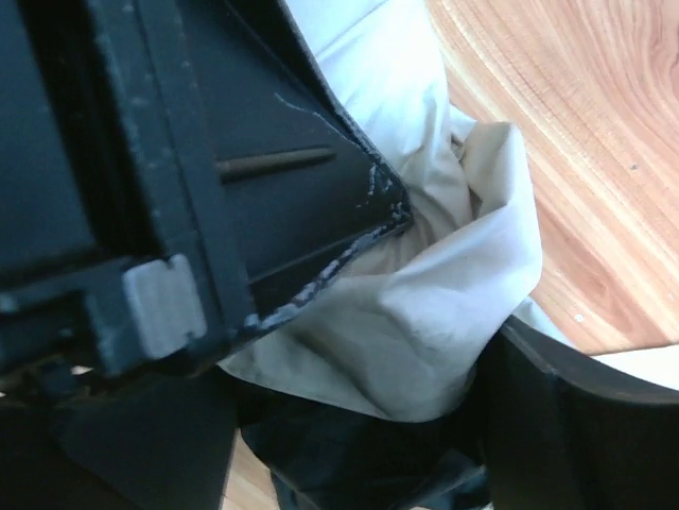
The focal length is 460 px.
**From this vantage point, how far off is the point at (x=226, y=120) (centimetres)?**
7.7

**closer to camera: the point at (x=29, y=419) or the point at (x=556, y=130)?**
point at (x=29, y=419)

**how far away is the point at (x=400, y=448) from the camera in this shot
Give it in centimetres.**
13.1

**How much more distant from the viewpoint is the point at (x=649, y=239) than the point at (x=493, y=315) (centimetres)?**
6.4

**Need depth of the point at (x=630, y=166) from the camera. Give it in centimetres.**
17.8

**The point at (x=29, y=419) is how far from the point at (x=649, y=239) (centimetres)?**
21.1

**Let me check the distance from the point at (x=493, y=315) to the point at (x=556, y=130). Give it in centimetres.**
9.3

